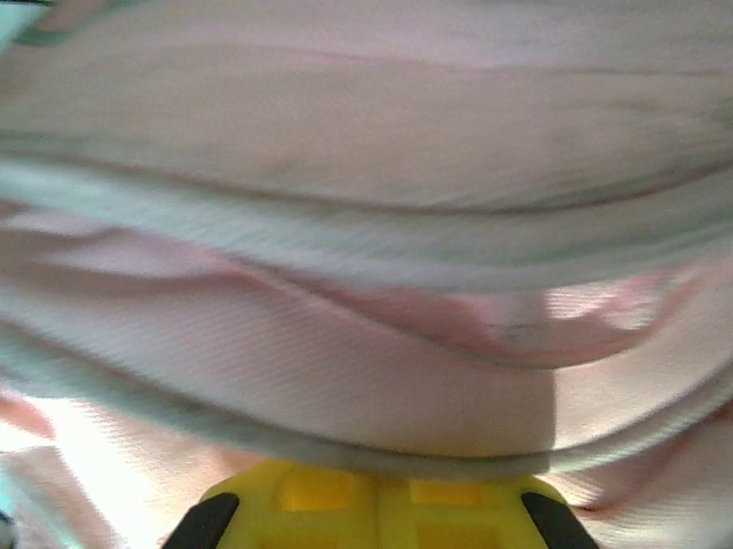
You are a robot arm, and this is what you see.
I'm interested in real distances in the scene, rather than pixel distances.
Can you estimate how far pixel (352, 159) is from pixel (612, 414)? 6.4 cm.
Q: distance between pixel (317, 321) and pixel (138, 453)? 5.2 cm.
In this picture, how far from the camera is pixel (612, 414)? 7.9 cm.
In three-dimensional space, how far apart are pixel (621, 291) and pixel (408, 111)? 4.7 cm.
What's the range from the camera to pixel (138, 453)? 9.4 cm.
